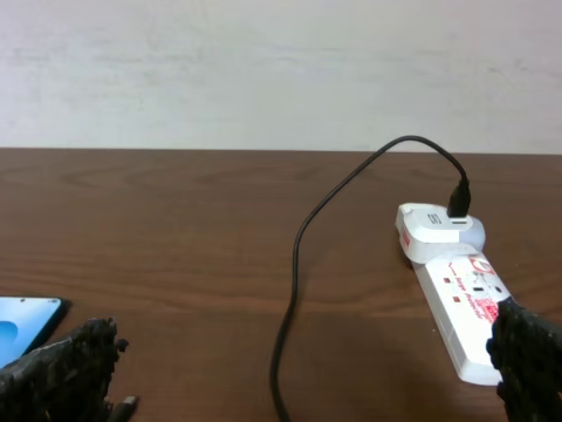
Q1. Check whether the phone lies right of the TCP.
A1. no

Q2. how far ahead of the gripper tips is the phone along its axis
A2. ~15.7 cm

